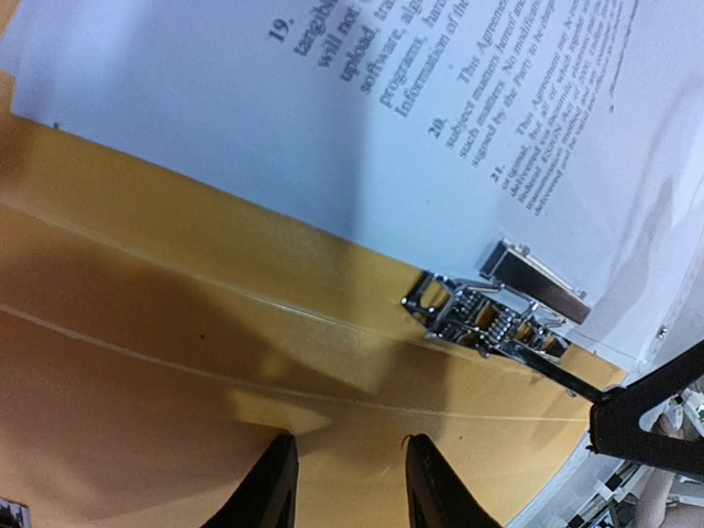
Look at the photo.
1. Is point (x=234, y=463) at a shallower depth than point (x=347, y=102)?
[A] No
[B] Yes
A
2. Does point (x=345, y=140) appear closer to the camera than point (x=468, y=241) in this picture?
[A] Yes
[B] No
A
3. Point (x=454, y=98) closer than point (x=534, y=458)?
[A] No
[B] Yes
B
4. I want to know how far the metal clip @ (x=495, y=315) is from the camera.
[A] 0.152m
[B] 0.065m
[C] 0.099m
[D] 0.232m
C
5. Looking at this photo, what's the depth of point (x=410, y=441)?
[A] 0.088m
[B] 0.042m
A
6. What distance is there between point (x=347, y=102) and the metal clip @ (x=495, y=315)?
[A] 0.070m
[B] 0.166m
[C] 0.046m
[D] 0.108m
A
